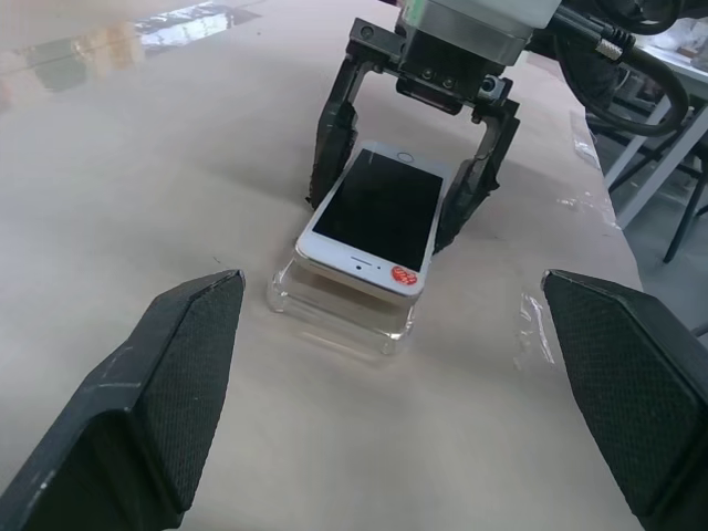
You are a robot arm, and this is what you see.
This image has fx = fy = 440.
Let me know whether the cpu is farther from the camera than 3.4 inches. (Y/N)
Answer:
No cpu in view, so I can't say.
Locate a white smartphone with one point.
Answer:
(x=376, y=221)
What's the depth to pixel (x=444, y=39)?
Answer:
6.8 inches
